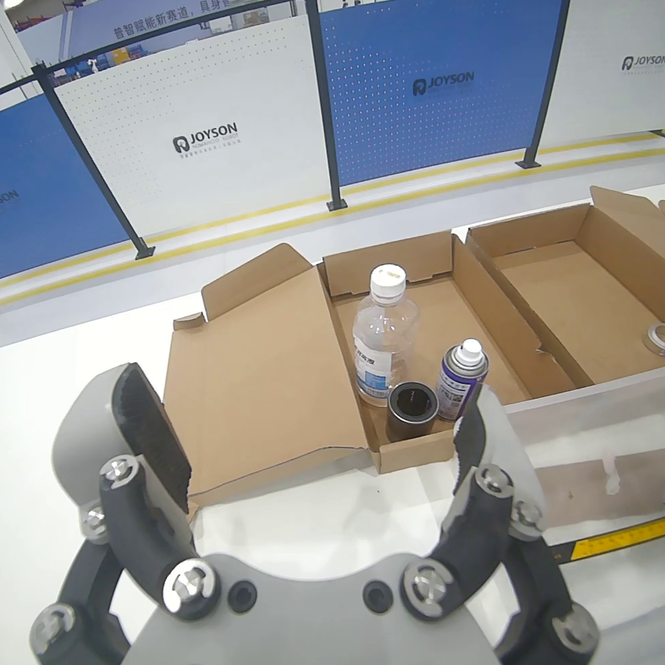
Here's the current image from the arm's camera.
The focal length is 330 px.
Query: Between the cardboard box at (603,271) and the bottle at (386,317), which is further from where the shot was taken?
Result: the cardboard box
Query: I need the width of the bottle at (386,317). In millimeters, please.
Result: 61 millimeters
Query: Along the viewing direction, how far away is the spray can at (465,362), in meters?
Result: 0.309 meters
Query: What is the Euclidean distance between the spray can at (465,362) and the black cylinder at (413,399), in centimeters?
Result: 6.4 centimeters
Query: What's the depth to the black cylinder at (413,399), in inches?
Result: 13.4 inches
